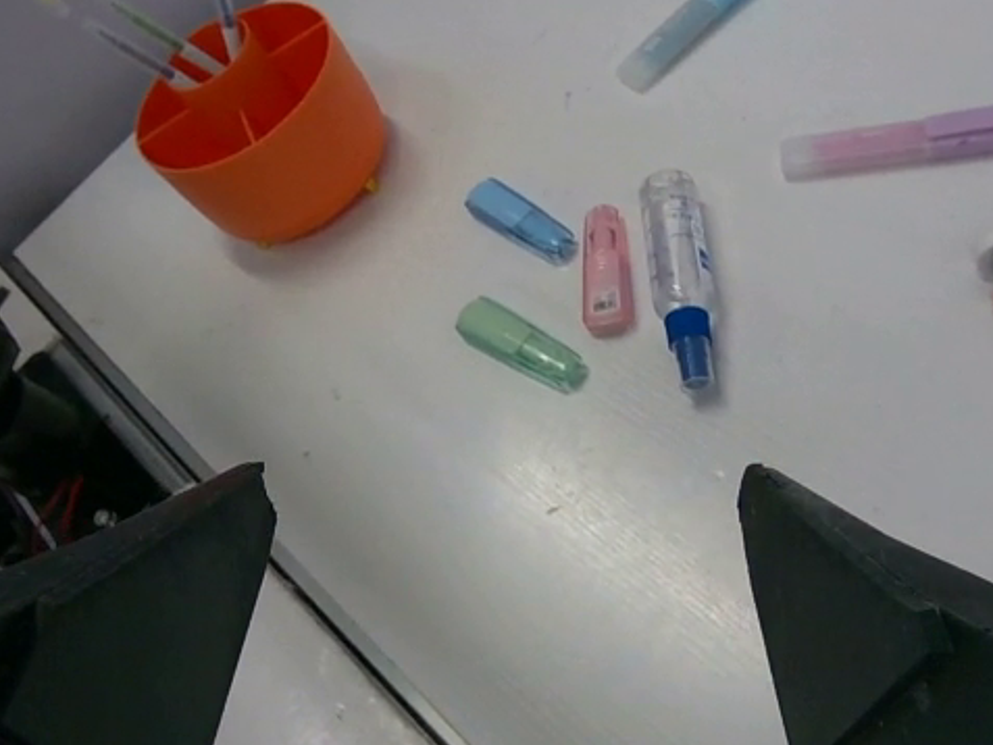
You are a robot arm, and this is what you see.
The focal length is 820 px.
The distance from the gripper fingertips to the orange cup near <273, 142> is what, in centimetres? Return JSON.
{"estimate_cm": 40.2}
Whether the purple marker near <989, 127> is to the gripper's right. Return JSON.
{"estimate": true}
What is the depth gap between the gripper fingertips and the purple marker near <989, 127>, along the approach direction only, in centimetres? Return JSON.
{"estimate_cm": 28.5}
